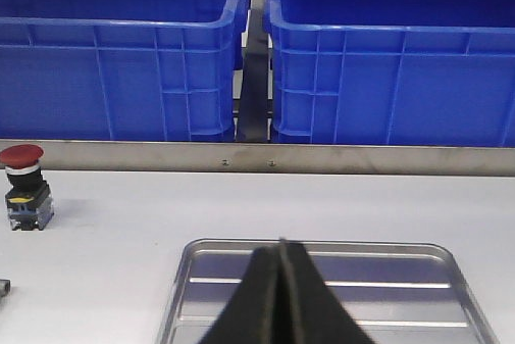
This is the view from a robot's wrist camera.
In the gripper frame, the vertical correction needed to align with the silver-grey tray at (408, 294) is 18.4 centimetres down.
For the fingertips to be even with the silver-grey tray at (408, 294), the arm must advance 24.2 centimetres.
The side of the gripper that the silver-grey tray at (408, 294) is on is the right.
